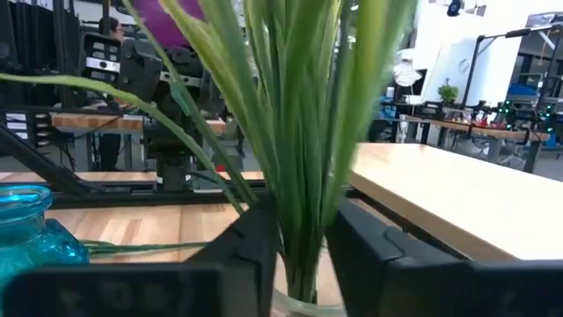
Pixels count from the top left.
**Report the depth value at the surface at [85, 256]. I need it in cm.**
19.6 cm

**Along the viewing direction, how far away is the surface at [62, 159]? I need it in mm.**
1411 mm

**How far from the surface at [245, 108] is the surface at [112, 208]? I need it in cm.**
44.8 cm

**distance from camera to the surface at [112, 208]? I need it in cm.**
44.8 cm

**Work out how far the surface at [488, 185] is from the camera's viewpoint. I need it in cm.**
22.8 cm

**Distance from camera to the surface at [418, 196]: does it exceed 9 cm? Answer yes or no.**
yes

